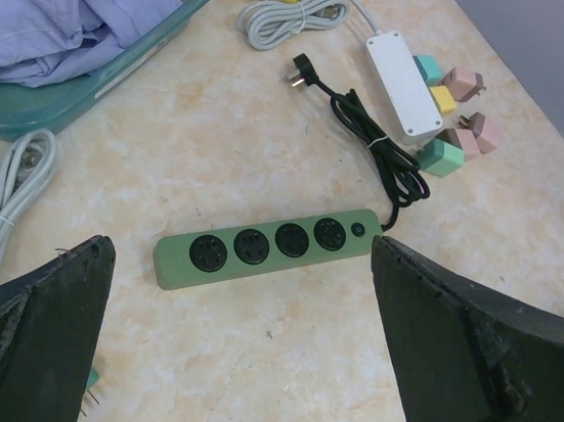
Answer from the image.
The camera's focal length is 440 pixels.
Suppose a depth sensor's output is colored so far things are bright and near things are dark. Which of the plug at [485, 129] or the green power strip at [200, 259] shows up darker?
a) the green power strip b) the plug
-> a
Moving at the same steady speed straight from the camera, which could the gripper reach first, the plug at [485, 129] or the green power strip at [200, 259]?
a) the green power strip b) the plug
-> a
To pan the camera from the white power strip at [407, 90] toward the green power strip at [200, 259], which way should it not turn, left or right?
a) left b) right
-> b
If you stood in front of the camera looking at it, would the plug at [485, 129] be on your right?
a) yes b) no
-> b
Looking at a see-through print of this image from the printed side, is the green power strip at [200, 259] to the left or right of the white power strip at [407, 90]?
a) right b) left
-> b
